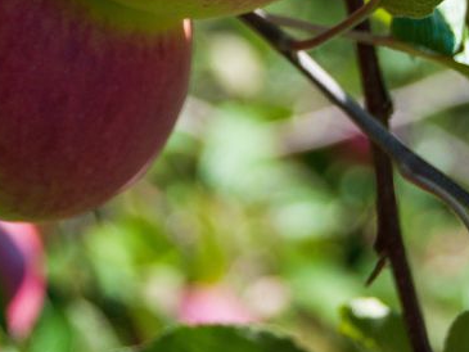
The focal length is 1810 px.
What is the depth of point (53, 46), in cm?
42.5
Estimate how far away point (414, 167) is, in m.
0.419
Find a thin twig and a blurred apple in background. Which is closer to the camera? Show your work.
Thin twig: pixel (383, 175), depth ≈ 46.0 cm
Blurred apple in background: pixel (14, 269), depth ≈ 65.5 cm
Compare the depths: 46.0 < 65.5
Answer: thin twig
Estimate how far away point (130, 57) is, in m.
0.432
